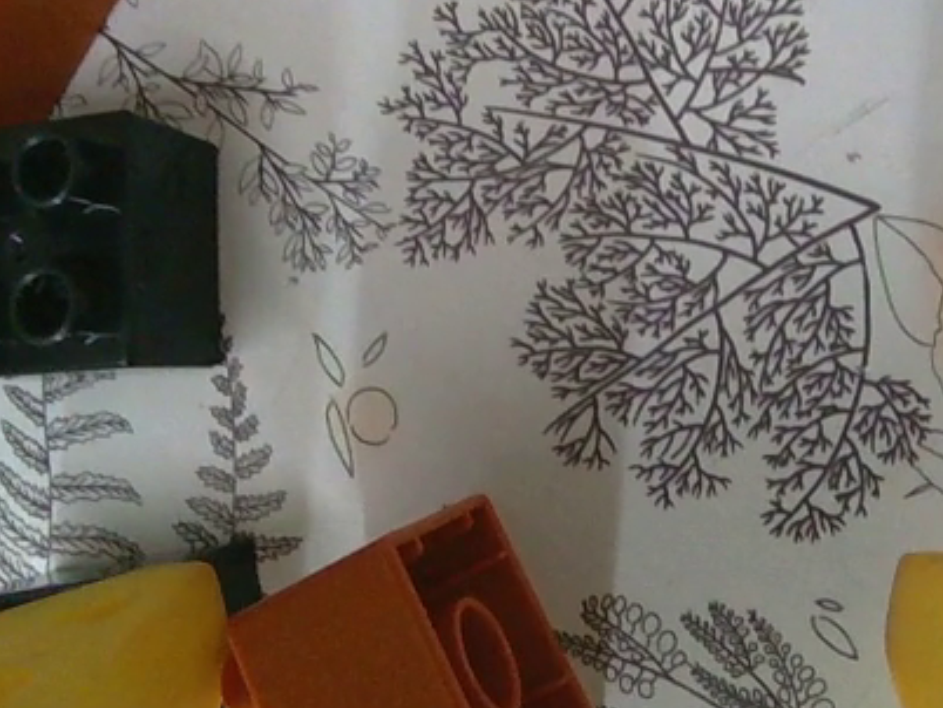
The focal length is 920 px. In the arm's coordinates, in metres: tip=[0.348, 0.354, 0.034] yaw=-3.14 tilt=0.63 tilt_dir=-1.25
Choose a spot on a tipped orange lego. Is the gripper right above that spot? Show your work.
Tipped orange lego: at (402, 664)
Going straight down, the gripper lands at: (589, 572)
Offset right in the picture ~ -0.011 m
Offset up in the picture ~ -0.003 m
Picture right, in the arm's axes = (cos(yaw), sin(yaw)) = (cos(-3.14), sin(-3.14)) = (-1.000, -0.002)
Picture up, in the arm's axes = (-sin(yaw), cos(yaw)) = (0.002, -1.000)
Move = offset right * picture right + offset up * picture up = -0.011 * (-1.000, -0.002) + (-0.003) * (0.002, -1.000) = (0.011, 0.003) m
Target = tip + move = (0.348, 0.354) + (0.011, 0.003) = (0.359, 0.357) m
Length of the move = sqrt(0.011**2 + 0.003**2) = 0.011 m
Lined up (within 0.02 m)? 0.011 < 0.02, so yes
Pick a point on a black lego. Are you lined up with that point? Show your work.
Black lego: at (59, 244)
Going straight down, the gripper lands at: (589, 572)
Offset right in the picture ~ -0.060 m
Offset up in the picture ~ 0.040 m
Picture right, in the arm's axes = (cos(yaw), sin(yaw)) = (cos(-3.14), sin(-3.14)) = (-1.000, -0.002)
Picture up, in the arm's axes = (-sin(yaw), cos(yaw)) = (0.002, -1.000)
Move = offset right * picture right + offset up * picture up = -0.060 * (-1.000, -0.002) + 0.040 * (0.002, -1.000) = (0.060, -0.040) m
Target = tip + move = (0.348, 0.354) + (0.060, -0.040) = (0.408, 0.314) m
Length of the move = sqrt(0.060**2 + (-0.040)**2) = 0.072 m
Lined up (within 0.02 m)? 0.072 >= 0.02, so no
